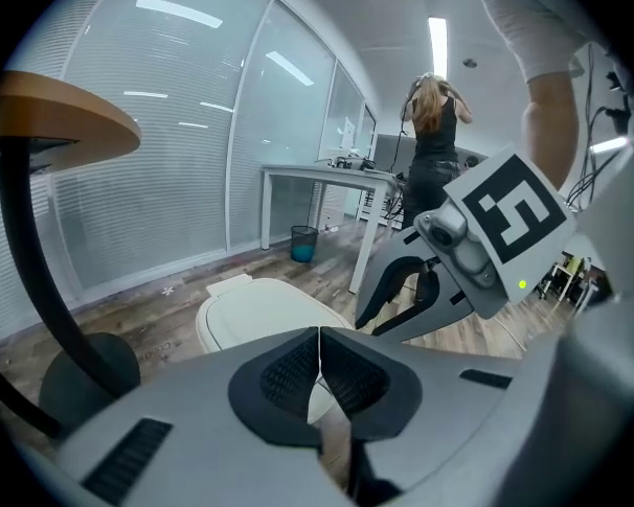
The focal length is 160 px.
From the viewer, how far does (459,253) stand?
96 mm

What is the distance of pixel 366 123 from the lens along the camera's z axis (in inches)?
99.26

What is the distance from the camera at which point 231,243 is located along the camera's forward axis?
123.5 centimetres

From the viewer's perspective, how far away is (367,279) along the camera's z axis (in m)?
0.159

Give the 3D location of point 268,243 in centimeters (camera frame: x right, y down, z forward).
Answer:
(-46.4, -10.0, 147.2)

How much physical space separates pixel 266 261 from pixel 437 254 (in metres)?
1.255

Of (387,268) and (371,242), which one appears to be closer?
(387,268)

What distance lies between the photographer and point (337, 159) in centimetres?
99.1

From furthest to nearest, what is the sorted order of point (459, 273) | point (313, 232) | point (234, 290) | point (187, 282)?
point (313, 232) > point (187, 282) > point (234, 290) > point (459, 273)

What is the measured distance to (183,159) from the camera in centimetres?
70.4

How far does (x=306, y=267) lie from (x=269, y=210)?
1.963ft

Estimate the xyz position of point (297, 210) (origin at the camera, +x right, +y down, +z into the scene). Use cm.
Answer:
(-22.4, -49.6, 178.2)

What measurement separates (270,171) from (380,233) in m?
2.145

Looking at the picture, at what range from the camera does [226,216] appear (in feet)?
3.642

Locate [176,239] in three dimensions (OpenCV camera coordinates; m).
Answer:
(-0.929, -0.089, 0.847)

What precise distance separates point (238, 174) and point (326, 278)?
104.2 centimetres

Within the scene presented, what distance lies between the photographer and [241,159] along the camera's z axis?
102.1 centimetres

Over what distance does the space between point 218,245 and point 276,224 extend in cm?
62.5

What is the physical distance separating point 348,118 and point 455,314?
279.5cm

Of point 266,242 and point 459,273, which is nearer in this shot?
point 459,273

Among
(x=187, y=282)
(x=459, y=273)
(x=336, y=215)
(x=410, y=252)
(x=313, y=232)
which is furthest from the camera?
(x=336, y=215)

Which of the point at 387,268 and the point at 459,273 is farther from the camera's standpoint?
the point at 387,268

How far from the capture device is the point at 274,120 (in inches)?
42.58
